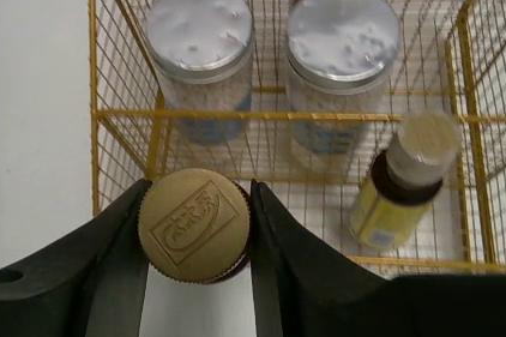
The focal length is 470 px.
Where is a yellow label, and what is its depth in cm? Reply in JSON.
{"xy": [383, 223], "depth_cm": 27.9}
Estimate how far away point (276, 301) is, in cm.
8.3
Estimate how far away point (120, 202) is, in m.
0.123
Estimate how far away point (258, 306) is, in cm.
11.9
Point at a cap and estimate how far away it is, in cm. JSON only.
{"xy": [193, 211], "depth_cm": 11.7}
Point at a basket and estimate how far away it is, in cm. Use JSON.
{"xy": [505, 40], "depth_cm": 30.2}
